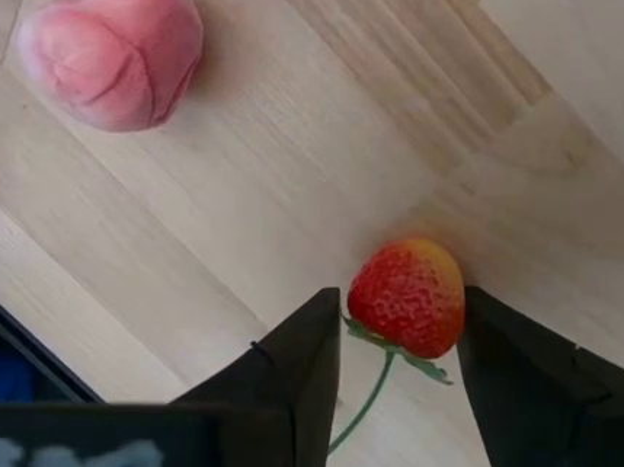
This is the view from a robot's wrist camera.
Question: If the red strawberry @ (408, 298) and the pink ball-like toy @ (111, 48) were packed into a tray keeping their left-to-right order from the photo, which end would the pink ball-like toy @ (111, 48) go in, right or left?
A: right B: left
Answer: B

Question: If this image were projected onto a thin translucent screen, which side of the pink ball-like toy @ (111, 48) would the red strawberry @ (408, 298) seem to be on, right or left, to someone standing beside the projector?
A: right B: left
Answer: A

